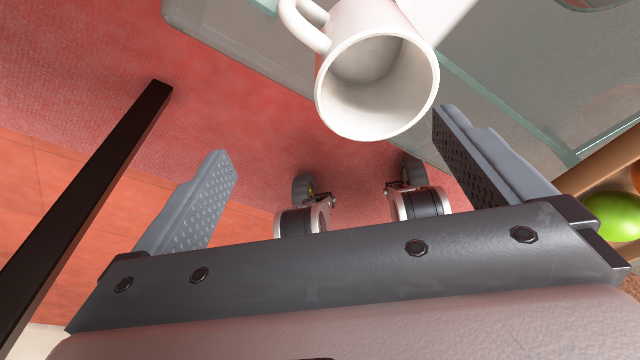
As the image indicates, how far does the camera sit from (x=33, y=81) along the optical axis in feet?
2.317

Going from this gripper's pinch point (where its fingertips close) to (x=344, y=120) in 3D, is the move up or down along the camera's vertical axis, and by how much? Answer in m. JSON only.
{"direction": "up", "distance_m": 0.027}

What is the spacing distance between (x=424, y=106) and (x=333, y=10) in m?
0.098

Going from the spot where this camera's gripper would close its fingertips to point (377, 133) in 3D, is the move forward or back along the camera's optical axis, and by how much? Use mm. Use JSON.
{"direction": "forward", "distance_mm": 57}

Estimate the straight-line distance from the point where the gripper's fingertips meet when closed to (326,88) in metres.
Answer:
0.086

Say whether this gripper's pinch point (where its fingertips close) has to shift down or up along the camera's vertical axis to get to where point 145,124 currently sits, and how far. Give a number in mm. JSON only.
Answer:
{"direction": "up", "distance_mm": 103}

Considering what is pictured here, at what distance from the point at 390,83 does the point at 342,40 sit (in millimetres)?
92

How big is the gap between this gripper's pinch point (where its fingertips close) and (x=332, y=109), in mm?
68

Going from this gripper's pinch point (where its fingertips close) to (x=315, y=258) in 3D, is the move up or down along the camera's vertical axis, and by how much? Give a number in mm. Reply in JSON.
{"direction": "down", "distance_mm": 37}

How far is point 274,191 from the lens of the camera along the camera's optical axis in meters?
1.043

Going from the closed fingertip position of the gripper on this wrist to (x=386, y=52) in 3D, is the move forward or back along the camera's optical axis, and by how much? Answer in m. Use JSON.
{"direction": "forward", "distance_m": 0.085}

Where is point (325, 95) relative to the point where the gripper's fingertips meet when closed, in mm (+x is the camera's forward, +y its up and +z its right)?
(57, 44, 1)

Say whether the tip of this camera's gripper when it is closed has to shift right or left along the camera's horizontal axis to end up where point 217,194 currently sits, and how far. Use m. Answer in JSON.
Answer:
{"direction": "left", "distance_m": 0.055}

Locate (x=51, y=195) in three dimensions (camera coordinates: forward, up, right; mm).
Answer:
(1063, -60, -1031)

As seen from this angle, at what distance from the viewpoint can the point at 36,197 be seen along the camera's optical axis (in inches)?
42.12

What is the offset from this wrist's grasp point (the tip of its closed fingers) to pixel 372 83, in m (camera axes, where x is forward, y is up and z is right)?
(0.101, 0.069, 0.044)

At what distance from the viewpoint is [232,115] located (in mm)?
792

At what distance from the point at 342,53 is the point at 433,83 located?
9.3cm

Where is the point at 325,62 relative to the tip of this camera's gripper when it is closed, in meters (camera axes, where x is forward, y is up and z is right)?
(0.012, 0.050, 0.000)

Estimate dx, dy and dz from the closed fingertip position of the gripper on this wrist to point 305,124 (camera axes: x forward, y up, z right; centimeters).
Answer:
(66.9, 14.5, -4.6)
